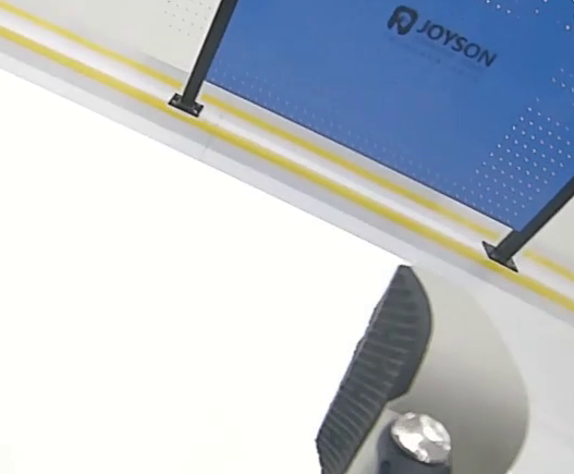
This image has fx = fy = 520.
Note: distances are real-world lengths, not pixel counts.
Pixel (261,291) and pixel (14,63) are 1.6 m apart.
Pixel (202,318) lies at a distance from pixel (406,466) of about 0.3 m.
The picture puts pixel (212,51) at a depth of 1.8 m.
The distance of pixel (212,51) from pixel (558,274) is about 1.7 m.
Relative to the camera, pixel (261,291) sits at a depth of 0.4 m.
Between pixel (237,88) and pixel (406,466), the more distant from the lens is pixel (237,88).
